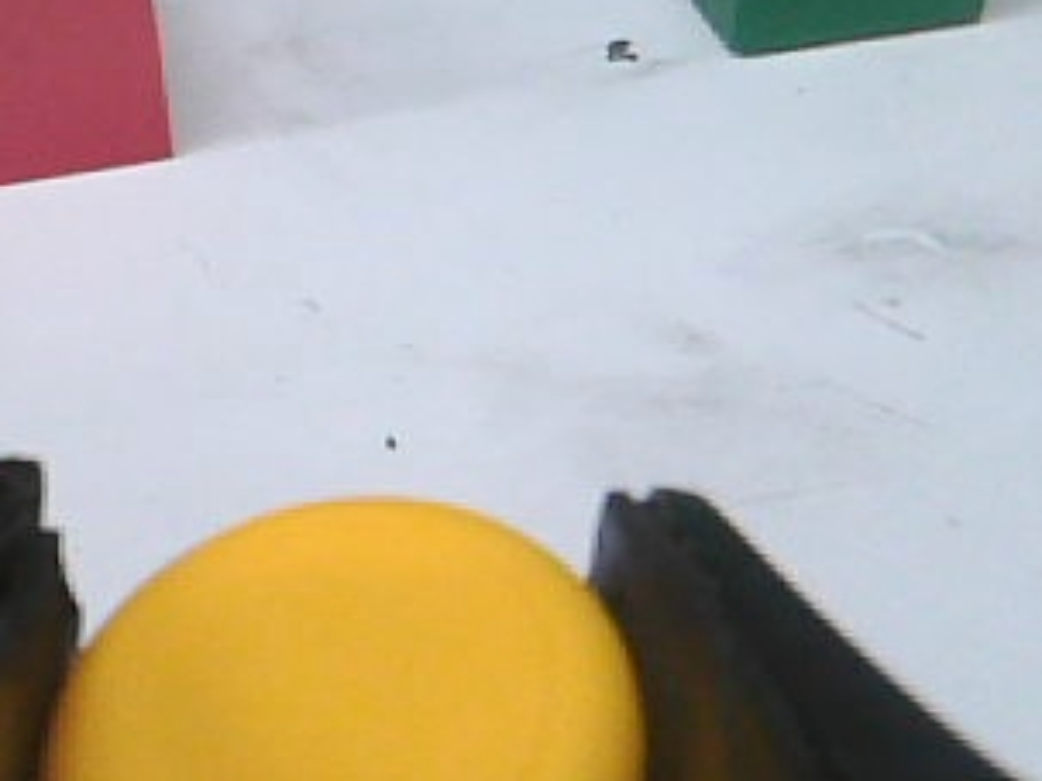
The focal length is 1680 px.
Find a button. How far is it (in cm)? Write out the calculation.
Location: (342, 765)
Edges: (49, 772), (641, 772)
Size in pixels = 641 - 49 = 592 px
Real size ≈ 3.5 cm
Distance = focal length · real size / size in pixels = 1680 · 3.5 / 592 = 9.9 cm
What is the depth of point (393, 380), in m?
0.241
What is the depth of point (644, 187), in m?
0.276
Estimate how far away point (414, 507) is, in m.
0.114
